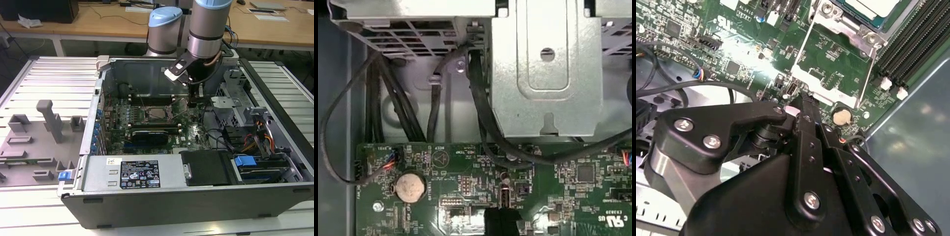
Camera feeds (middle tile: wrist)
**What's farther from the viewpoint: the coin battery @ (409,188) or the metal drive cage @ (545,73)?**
the coin battery

